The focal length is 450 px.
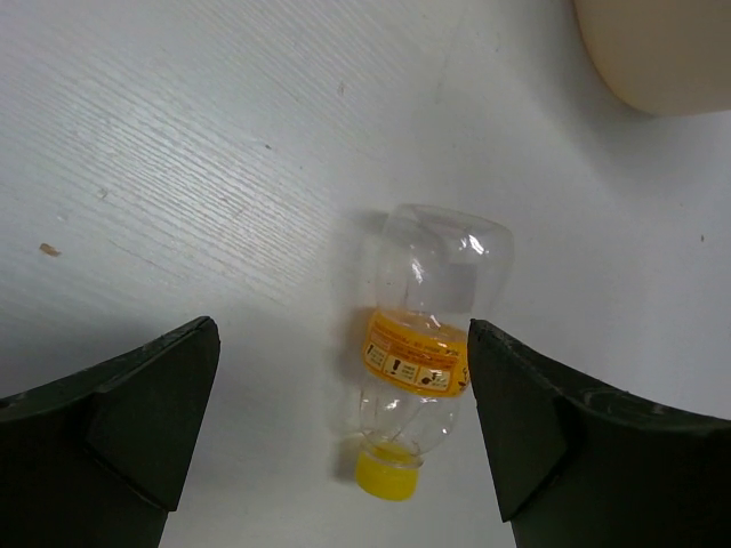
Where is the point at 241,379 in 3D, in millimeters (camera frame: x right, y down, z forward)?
(-55, 49, 215)

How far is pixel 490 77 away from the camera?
11.04 inches

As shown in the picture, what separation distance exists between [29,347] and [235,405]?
0.088 metres

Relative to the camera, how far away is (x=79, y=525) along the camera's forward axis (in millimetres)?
79

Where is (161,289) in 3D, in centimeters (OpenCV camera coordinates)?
(-8.5, 0.5, 19.4)

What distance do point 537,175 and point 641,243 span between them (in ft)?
0.476

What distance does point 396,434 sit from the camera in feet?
0.800

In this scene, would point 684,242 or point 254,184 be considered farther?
point 684,242

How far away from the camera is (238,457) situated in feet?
0.711

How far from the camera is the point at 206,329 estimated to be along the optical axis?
0.454 feet

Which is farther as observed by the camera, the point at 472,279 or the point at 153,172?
the point at 472,279

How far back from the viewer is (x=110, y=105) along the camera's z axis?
18.0 centimetres

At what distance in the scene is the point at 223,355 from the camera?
0.688 ft

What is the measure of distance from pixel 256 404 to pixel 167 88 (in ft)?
0.490

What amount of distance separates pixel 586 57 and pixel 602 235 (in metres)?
0.134

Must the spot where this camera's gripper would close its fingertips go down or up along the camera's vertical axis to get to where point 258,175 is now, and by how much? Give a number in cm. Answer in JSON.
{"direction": "up", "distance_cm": 6.6}

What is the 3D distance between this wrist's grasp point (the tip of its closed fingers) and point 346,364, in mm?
99

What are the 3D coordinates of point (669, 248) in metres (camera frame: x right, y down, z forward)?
(0.286, -0.027, 0.405)

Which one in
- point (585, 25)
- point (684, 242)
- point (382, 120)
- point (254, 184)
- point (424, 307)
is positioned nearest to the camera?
point (254, 184)

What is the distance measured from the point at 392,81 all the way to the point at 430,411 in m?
0.192

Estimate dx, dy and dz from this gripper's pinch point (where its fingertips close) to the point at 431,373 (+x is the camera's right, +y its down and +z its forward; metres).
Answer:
(0.040, 0.028, 0.061)

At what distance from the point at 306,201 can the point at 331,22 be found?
0.092 meters

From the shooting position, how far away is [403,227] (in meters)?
0.255

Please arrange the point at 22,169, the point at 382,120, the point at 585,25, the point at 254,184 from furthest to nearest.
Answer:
the point at 585,25 > the point at 382,120 > the point at 254,184 > the point at 22,169

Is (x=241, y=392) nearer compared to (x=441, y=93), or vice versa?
(x=241, y=392)

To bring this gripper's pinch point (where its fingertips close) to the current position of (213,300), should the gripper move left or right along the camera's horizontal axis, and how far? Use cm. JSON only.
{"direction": "left", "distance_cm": 6.1}

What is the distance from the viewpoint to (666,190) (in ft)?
1.294
